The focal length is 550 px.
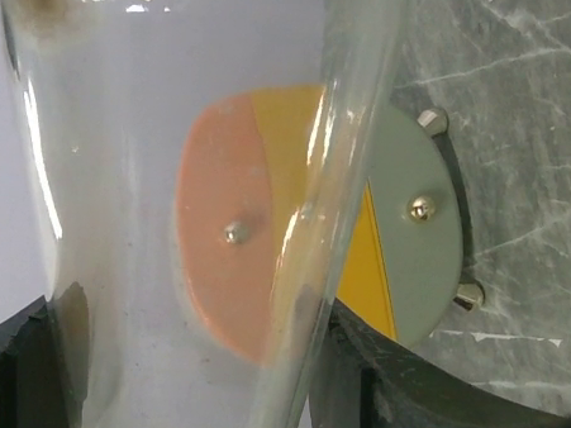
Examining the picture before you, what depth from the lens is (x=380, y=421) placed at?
0.290 ft

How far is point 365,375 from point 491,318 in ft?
1.35

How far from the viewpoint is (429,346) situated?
560mm

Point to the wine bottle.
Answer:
[191,176]

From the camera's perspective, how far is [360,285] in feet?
1.39

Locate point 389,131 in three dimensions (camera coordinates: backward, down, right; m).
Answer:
(-0.457, -0.067, 0.082)

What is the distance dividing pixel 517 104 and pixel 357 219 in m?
0.14

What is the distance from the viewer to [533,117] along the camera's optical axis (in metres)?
0.41

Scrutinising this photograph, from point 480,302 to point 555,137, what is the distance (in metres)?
0.15

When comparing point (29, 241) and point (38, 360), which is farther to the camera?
point (29, 241)

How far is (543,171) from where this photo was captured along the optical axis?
40.7 cm

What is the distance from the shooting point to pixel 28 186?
1.820 feet

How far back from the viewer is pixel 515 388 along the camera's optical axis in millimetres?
455

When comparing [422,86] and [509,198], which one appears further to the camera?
[422,86]

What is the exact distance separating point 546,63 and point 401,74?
0.578 feet

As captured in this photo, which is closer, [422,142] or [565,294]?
[565,294]

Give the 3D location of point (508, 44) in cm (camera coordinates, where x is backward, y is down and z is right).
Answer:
(-42.4, -12.3, 16.1)

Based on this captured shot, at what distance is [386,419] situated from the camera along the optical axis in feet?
0.28
